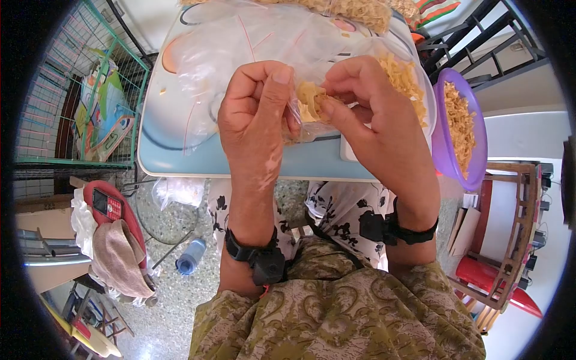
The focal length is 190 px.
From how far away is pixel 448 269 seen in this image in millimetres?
1160

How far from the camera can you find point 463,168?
412 millimetres

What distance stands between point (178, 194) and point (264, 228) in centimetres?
49.8

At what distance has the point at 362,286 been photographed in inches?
8.57

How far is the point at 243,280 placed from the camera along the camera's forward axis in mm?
220

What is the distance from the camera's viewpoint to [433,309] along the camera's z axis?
0.14 m

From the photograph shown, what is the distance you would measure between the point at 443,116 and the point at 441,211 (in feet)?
3.53

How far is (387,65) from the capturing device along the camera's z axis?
0.22m

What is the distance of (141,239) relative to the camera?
294 mm

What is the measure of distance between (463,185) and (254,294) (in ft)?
1.70

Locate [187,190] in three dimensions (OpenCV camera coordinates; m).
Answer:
(-0.387, 0.038, 0.582)

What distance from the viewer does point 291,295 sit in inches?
8.27

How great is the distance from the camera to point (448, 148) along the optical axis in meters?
0.31

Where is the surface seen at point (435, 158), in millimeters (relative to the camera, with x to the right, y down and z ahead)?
(379, -58, 393)

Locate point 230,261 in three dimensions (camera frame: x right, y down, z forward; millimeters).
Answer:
(-87, 110, 222)

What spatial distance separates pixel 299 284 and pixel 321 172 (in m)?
0.18
